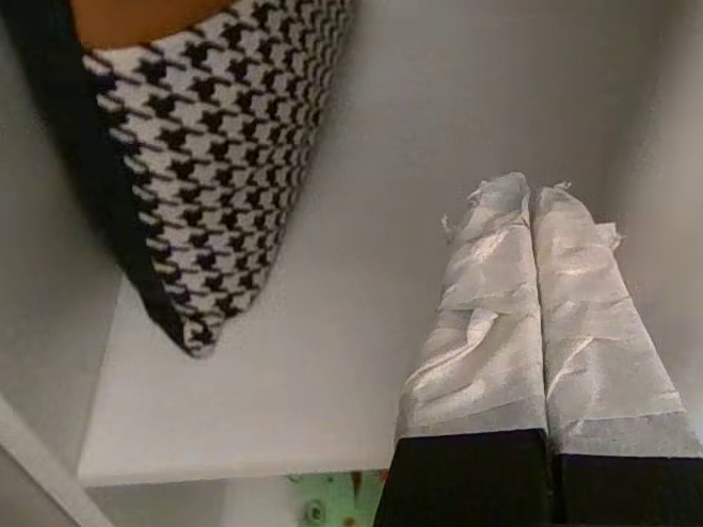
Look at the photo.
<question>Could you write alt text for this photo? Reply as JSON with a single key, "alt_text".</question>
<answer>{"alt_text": "A patterned fabric item on a pale shelf, with the taped fingers of a gripper reaching in from the lower right."}</answer>
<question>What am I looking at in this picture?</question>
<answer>It's a close view of a white shelf holding a houndstooth fabric item with a dark edge, with two tape-wrapped gripper fingers in front and something green partly visible below.</answer>
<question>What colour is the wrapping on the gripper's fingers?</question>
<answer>Whitish, silvery grey</answer>
<question>closest to cam between the point seen at (328, 508) and the white shelf seen at (233, 401)?</question>
<answer>the white shelf</answer>
<question>dist the point seen at (328, 508) to the white shelf seen at (233, 401)? I need it in centimeters.</question>
<answer>44.3 cm</answer>
